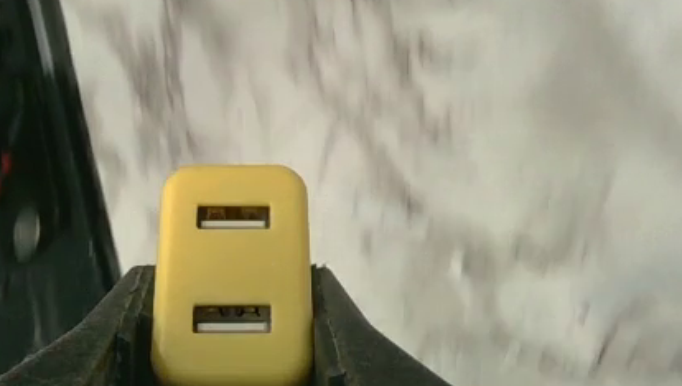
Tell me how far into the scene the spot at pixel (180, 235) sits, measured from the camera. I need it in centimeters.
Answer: About 11.8 cm from the camera.
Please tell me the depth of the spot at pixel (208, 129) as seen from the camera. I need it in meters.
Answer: Estimated at 0.346 m.
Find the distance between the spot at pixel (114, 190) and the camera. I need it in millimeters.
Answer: It's about 386 mm away.
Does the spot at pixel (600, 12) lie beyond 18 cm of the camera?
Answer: Yes
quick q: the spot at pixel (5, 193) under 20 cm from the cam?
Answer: No
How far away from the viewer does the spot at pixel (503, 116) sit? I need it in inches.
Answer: Close to 10.0 in.
